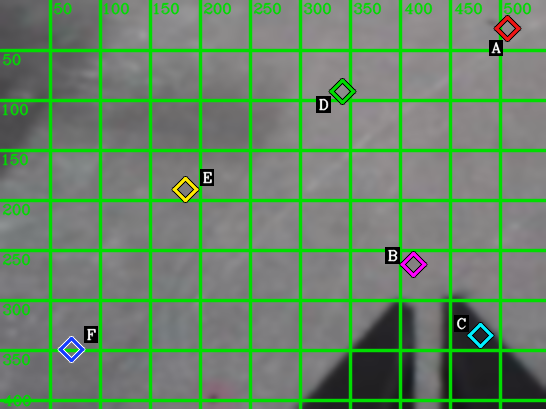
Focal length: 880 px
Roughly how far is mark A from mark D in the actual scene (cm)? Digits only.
11.0

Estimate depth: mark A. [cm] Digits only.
43.3

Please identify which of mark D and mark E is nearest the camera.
mark E

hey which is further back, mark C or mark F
mark F

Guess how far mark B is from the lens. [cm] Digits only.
30.1

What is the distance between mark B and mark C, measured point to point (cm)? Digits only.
19.5

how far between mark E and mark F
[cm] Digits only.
7.6

